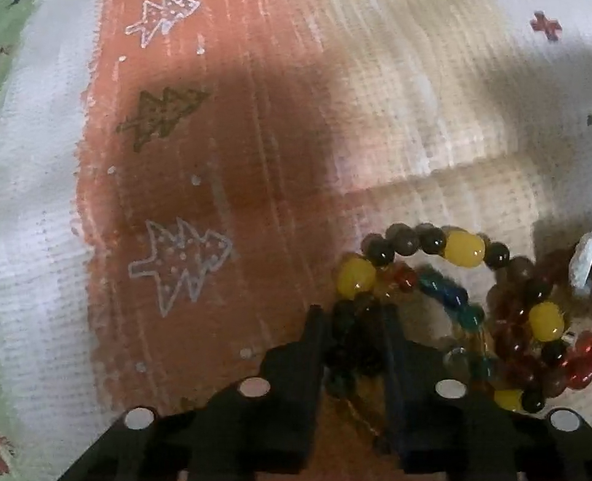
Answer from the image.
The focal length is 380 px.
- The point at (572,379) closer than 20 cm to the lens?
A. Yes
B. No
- A
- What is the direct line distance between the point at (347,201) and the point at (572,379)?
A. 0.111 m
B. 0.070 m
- A
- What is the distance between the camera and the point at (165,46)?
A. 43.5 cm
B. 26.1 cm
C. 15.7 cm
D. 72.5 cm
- C
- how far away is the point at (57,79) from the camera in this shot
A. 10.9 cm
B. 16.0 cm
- B
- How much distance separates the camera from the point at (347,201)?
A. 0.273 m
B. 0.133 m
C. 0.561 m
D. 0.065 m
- B
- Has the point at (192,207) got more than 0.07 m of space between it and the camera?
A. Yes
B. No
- A
